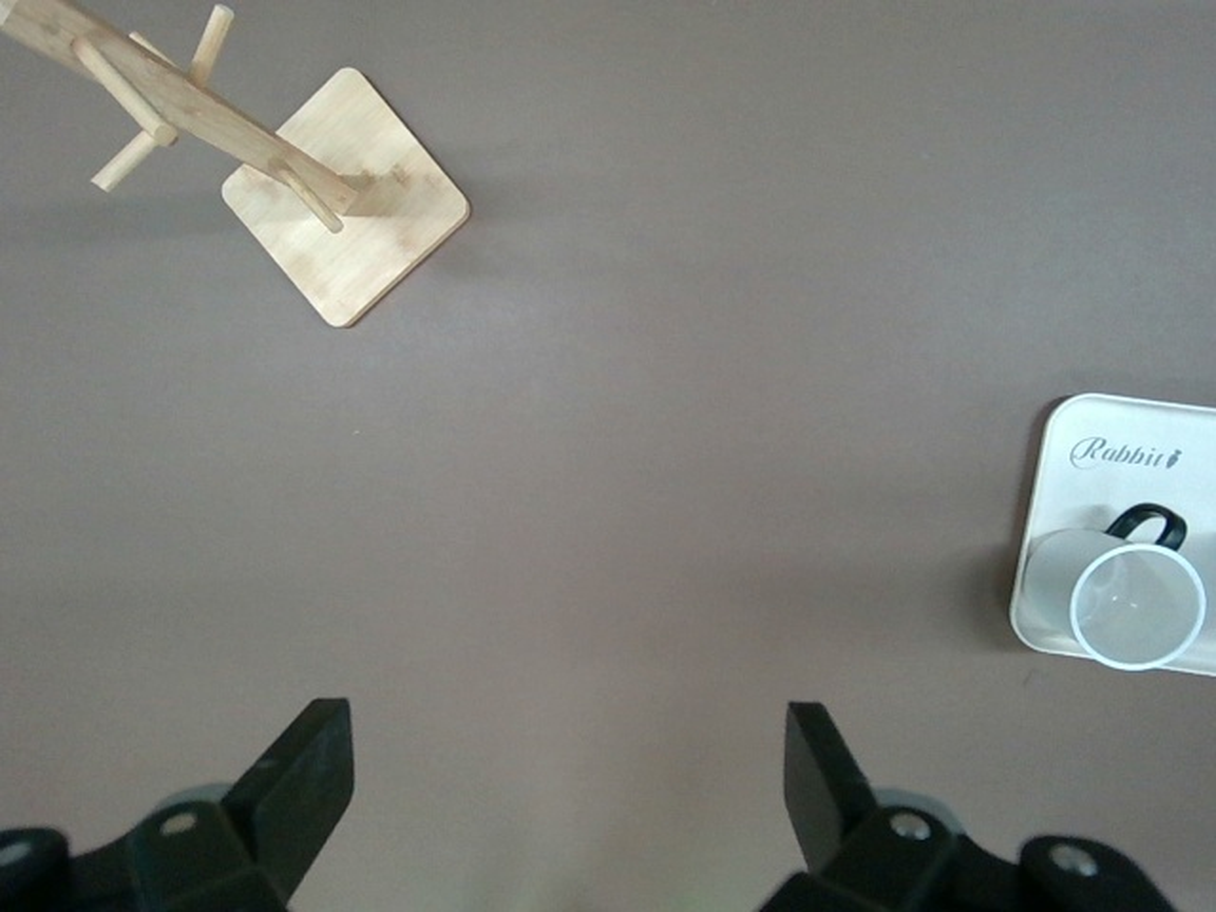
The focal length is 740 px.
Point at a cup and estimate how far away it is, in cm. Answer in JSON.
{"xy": [1116, 597], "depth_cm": 62.2}
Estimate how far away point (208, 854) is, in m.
0.097
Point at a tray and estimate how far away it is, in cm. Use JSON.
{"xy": [1116, 451], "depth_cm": 61.0}
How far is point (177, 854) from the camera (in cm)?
9.8
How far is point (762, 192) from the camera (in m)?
0.612
